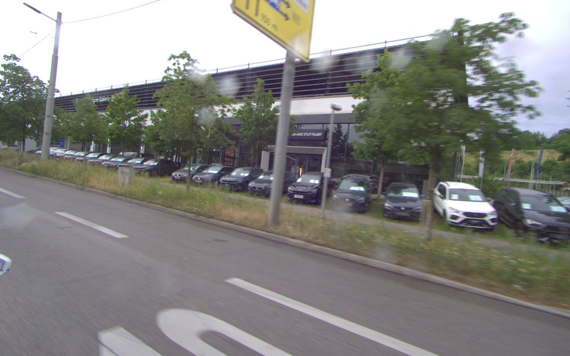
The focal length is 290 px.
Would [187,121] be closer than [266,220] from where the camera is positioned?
No

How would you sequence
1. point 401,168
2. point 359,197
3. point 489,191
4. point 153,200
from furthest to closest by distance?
1. point 489,191
2. point 401,168
3. point 359,197
4. point 153,200

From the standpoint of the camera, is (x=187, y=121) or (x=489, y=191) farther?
(x=489, y=191)

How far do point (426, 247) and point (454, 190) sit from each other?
8192mm

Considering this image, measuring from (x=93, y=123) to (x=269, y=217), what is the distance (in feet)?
47.5

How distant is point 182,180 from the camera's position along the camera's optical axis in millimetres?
21436

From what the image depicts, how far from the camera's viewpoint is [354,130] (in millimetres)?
18824

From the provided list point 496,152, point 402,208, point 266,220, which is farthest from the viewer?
point 402,208

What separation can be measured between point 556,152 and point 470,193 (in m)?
4.68

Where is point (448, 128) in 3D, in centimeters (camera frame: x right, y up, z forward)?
(355, 122, 643)

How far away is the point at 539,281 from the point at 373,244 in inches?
127

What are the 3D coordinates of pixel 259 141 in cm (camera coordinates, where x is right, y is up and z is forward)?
(-195, 316, 2157)

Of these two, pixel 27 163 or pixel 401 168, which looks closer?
pixel 27 163

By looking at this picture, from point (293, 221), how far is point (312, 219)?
1.00m

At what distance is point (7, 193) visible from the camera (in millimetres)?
10355

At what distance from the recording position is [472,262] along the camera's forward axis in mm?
6369

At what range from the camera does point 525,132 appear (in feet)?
21.4

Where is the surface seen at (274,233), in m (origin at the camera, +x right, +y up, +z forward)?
(-0.34, -1.27, 8.20)

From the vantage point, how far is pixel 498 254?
275 inches

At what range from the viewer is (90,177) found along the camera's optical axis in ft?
52.0

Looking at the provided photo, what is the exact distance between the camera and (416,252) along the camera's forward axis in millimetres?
6868

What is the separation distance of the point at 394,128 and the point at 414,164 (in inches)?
52.4

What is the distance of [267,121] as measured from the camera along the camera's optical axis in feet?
76.7
